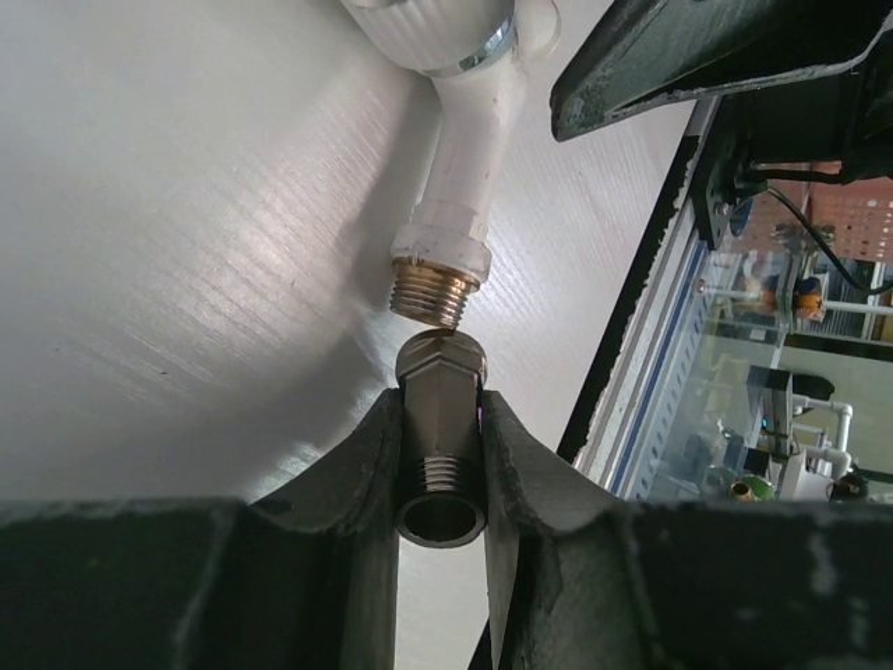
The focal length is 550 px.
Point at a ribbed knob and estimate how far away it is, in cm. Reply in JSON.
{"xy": [436, 38], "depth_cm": 12.2}
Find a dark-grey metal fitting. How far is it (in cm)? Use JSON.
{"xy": [441, 363], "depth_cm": 13.7}
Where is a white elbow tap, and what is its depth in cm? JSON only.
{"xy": [476, 48], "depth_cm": 12.5}
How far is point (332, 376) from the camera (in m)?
0.14
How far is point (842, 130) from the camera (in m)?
0.35
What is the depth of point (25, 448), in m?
0.09
